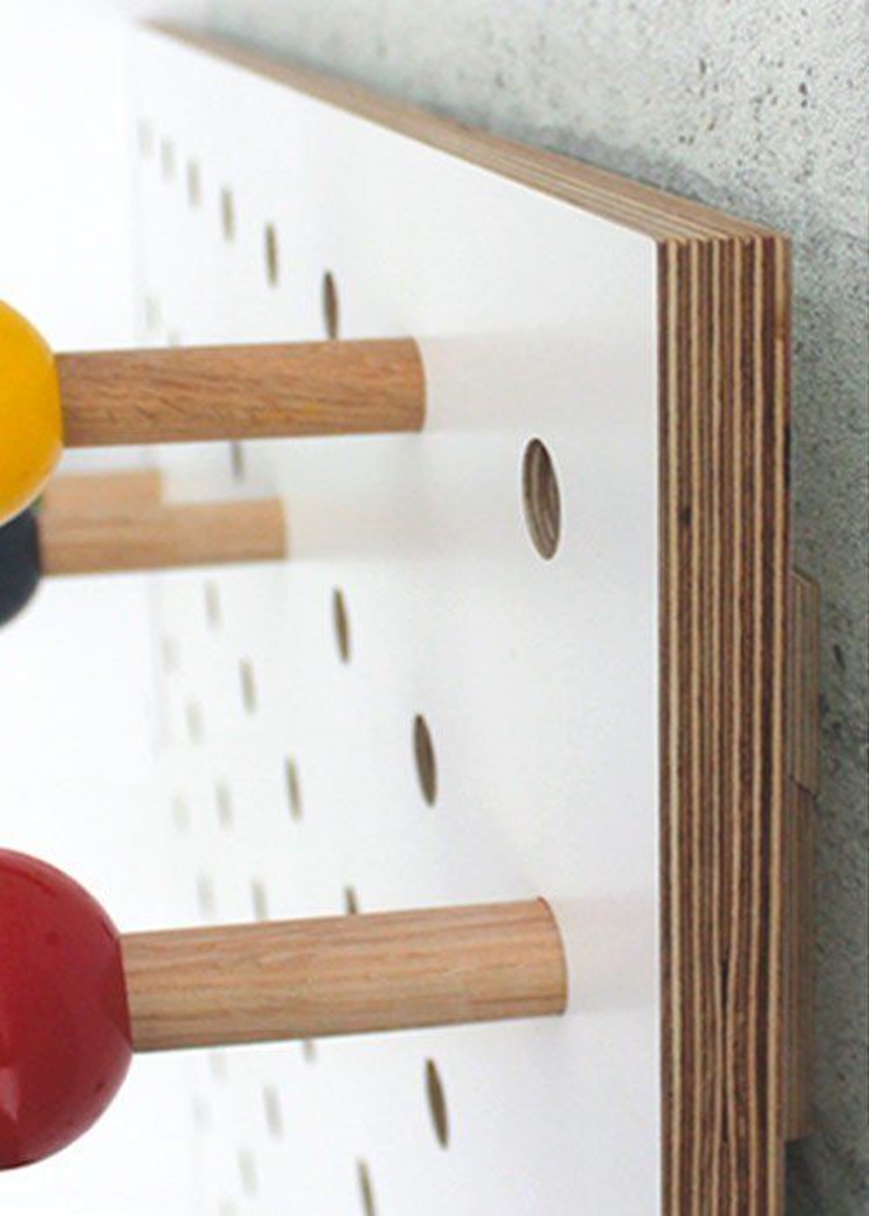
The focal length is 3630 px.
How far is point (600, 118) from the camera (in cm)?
67.3
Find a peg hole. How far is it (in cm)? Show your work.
Pixel: (541, 499)
Edges: (534, 440), (548, 560)
Size in pixels = √((548 − 534)² + (560 − 440)²) = 121 px
Real size ≈ 2.0 cm
Distance from the camera = focal length × real size / size in pixels = 3630 × 2.0 / 121 = 60.0 cm
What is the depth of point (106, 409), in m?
0.61
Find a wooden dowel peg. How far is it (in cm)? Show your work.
Pixel: (344, 977)
Edges: (129, 994), (563, 959)
Size in pixels = √((563 − 129)² + (994 − 959)²) = 435 px
Real size ≈ 6.8 cm
Distance from the camera = focal length × real size / size in pixels = 3630 × 6.8 / 435 = 56.7 cm
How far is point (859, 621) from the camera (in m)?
0.56
